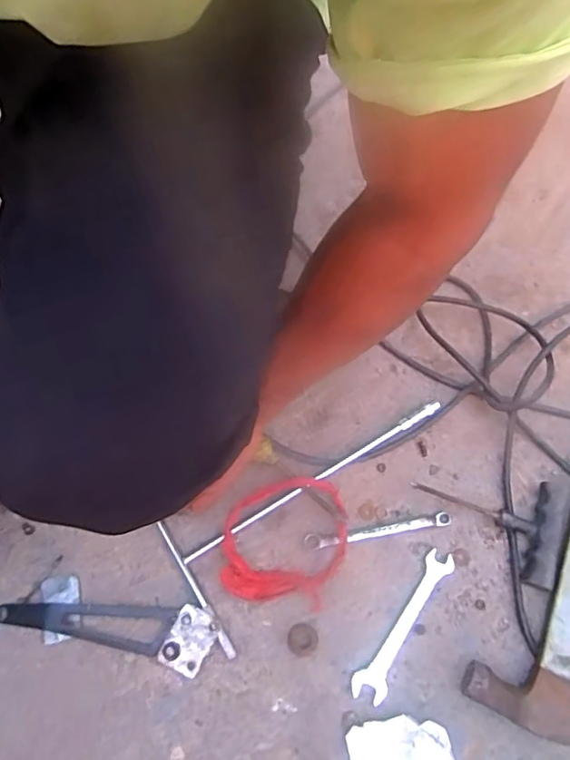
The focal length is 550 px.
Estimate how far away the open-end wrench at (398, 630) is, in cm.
48.1
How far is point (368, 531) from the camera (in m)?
0.51
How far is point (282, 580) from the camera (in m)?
0.50
